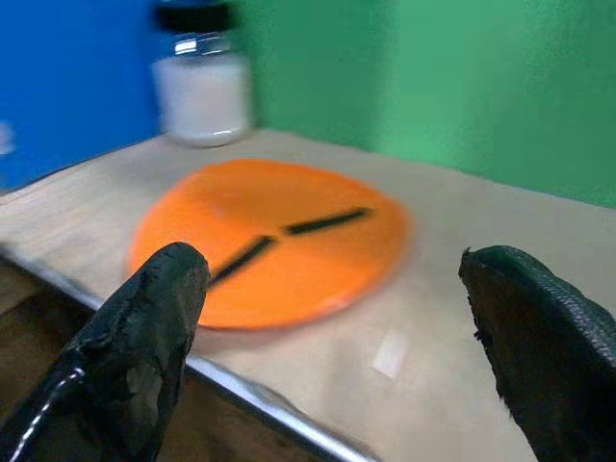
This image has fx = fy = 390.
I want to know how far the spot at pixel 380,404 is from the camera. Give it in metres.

Approximately 0.207 m

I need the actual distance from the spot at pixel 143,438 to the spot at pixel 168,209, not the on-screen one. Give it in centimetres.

Approximately 30.5 cm

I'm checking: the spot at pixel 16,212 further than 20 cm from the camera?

Yes

